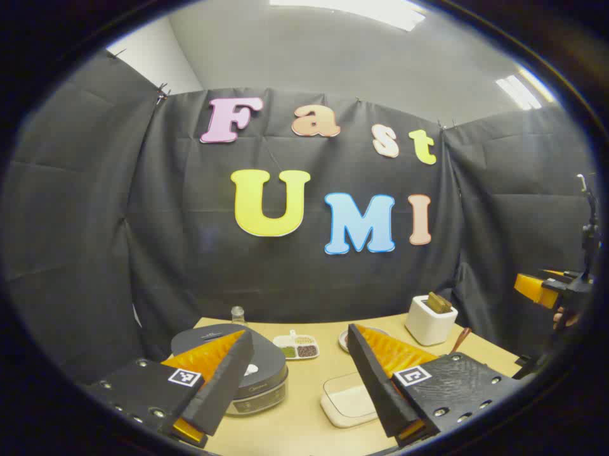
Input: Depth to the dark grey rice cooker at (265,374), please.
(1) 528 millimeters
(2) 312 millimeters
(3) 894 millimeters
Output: 2
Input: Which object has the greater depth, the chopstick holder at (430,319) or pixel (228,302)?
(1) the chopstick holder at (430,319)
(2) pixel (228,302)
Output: 2
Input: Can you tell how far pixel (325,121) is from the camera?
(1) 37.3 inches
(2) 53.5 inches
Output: 1
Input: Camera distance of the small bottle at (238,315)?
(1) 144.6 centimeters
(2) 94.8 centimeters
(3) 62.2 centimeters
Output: 3
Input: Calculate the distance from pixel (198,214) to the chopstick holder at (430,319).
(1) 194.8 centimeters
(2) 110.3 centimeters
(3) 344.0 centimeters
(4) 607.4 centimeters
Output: 2
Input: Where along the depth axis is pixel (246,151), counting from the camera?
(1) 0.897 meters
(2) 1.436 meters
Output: 1
